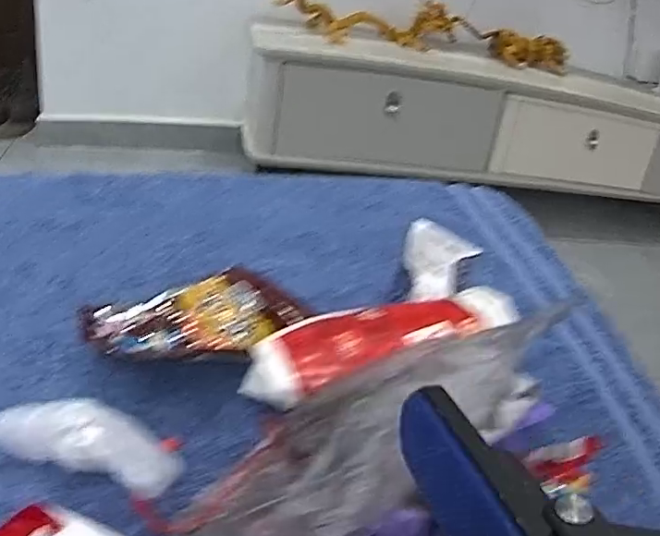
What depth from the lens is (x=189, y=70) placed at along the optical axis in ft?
4.869

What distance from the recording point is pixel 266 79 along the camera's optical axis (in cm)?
124.1

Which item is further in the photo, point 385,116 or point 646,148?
point 646,148

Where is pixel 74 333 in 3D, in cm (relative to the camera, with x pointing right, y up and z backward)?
(-14.9, -4.0, -30.9)

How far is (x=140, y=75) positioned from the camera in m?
1.466

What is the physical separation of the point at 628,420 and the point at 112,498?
0.314 m

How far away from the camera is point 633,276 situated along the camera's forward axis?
149.3cm

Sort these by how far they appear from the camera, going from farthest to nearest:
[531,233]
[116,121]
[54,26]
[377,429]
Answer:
[116,121] > [54,26] > [531,233] > [377,429]

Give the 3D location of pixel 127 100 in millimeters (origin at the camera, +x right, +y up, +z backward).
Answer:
(-570, 485, -1503)

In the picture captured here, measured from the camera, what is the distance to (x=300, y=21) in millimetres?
1413

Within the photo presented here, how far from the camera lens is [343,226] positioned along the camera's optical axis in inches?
18.11

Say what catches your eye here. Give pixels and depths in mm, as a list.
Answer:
- blue cloth (5, 273): 337 mm

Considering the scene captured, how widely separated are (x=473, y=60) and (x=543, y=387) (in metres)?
1.284

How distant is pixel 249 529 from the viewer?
0.642 ft

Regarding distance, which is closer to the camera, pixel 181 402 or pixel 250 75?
pixel 181 402

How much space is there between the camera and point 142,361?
11.83 inches

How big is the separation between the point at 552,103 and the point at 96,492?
1480mm

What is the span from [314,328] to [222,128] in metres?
1.420
